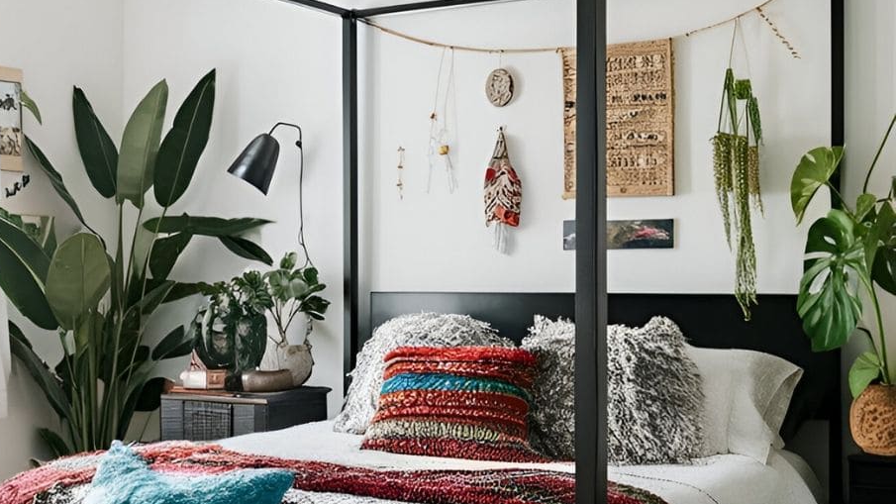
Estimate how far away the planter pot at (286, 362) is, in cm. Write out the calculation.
Edge pixels: (259, 371), (312, 371)
Physical span: about 20.1 cm
Span in the image = 312 - 259 = 53 px
Focal length: about 1350 px
Distance from the camera = focal length * physical span / span in the image = 1350 * 20.1 / 53 = 512.0 cm
